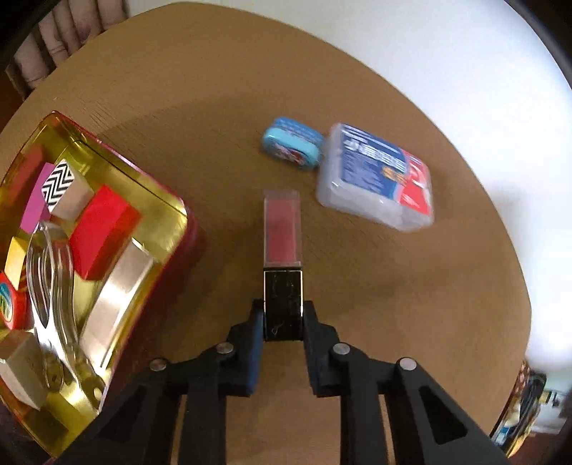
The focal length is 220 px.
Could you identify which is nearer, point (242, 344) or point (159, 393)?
point (159, 393)

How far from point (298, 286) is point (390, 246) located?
103mm

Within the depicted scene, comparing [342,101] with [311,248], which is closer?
[311,248]

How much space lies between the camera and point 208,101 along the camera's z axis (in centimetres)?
16.0

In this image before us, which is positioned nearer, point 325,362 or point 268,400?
point 325,362

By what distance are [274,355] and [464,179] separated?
330 mm

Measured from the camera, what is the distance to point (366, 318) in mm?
157

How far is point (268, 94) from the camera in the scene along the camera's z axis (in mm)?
174

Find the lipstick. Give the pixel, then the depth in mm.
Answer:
[282,264], 116 mm

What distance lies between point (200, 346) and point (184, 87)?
8.88 inches

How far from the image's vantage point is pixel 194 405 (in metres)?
0.05

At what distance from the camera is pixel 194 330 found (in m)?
0.13

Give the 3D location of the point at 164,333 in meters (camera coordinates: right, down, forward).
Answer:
(-0.080, 0.058, 0.124)

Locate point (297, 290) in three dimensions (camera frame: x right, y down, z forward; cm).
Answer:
(0.7, 2.3, 11.3)

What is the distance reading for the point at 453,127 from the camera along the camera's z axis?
0.21 meters

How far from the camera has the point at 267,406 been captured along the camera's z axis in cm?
12.9

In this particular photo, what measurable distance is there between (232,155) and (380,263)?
14.5cm

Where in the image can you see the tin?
(175, 229)

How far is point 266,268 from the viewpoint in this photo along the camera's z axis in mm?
116
